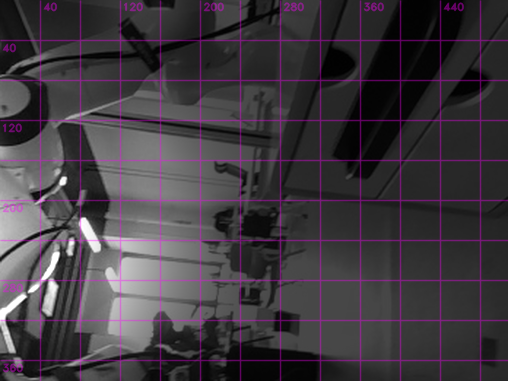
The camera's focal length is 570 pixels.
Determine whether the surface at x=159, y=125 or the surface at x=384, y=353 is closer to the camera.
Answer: the surface at x=384, y=353
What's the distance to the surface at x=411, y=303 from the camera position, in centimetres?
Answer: 68.3 cm
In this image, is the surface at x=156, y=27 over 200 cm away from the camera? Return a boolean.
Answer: false
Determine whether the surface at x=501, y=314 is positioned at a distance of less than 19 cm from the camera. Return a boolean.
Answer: false
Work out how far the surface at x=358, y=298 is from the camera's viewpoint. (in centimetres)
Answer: 94.3 cm
